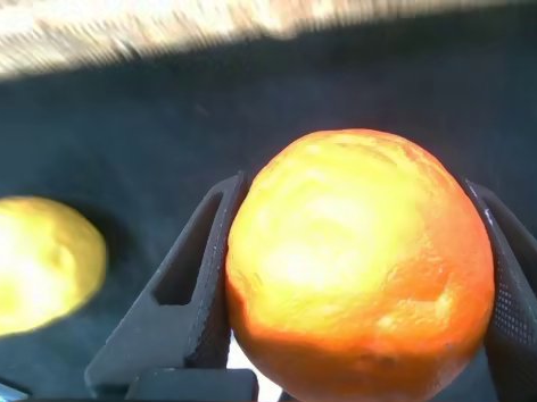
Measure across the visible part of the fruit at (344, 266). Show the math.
True span ~ 6.3 cm
Edges: (226, 266), (493, 266)
Apparent span = 493 - 226 = 267 px
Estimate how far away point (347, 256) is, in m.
0.073
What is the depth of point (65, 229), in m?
0.187
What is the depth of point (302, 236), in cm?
7.7
